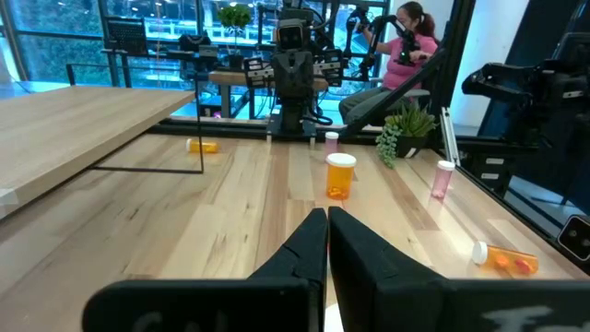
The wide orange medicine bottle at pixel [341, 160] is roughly 3.9 cm across.
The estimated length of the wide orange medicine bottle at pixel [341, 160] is 7.5 cm.
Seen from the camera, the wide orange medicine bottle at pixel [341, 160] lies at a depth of 47.0 cm.
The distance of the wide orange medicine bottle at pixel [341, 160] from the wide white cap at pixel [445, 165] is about 18.1 cm.
